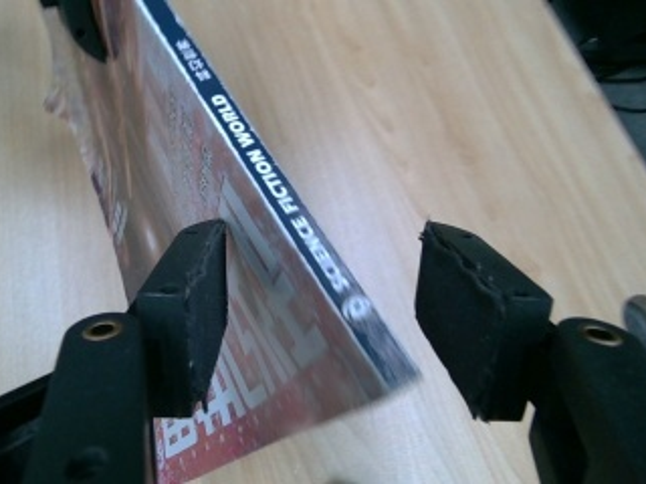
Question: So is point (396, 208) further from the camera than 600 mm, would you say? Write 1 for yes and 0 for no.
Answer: 0

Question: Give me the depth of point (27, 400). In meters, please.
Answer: 0.059 m, roughly.

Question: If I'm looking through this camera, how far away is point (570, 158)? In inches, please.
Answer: It's roughly 16.4 in from the lens.

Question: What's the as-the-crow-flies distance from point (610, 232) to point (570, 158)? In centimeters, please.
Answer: Estimated: 7.5 cm.

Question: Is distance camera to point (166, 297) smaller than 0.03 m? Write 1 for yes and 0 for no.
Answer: 0

